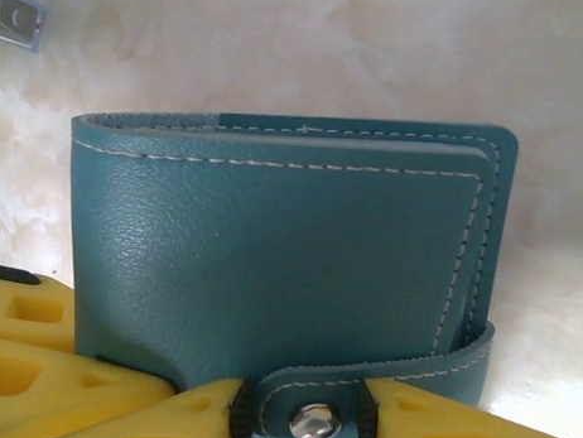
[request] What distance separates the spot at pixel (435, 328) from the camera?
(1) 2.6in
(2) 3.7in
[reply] (2)
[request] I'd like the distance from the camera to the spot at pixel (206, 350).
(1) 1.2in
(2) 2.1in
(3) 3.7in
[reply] (3)
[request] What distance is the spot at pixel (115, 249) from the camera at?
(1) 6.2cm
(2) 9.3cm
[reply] (2)
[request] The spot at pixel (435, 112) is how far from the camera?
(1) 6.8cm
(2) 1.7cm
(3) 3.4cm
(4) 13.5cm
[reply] (4)
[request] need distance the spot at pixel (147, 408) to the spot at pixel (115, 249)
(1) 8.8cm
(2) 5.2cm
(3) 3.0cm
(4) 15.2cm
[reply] (3)
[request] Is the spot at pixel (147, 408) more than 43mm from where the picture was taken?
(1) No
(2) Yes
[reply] (2)
